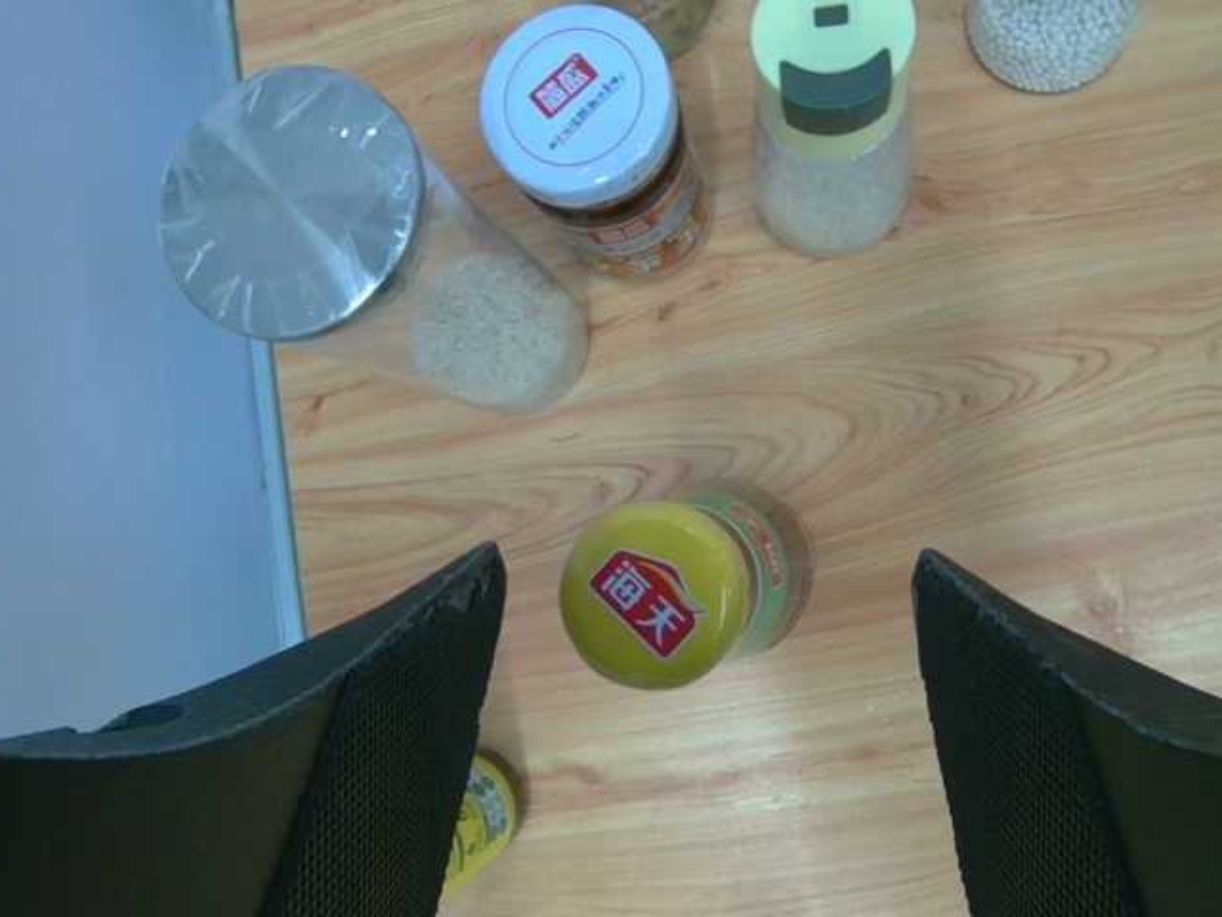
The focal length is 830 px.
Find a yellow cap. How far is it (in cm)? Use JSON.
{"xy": [655, 572], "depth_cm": 14.1}
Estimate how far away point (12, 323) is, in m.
0.291
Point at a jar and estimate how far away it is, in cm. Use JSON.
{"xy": [577, 104], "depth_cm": 25.2}
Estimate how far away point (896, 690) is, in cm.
31.6
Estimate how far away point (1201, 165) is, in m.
0.317
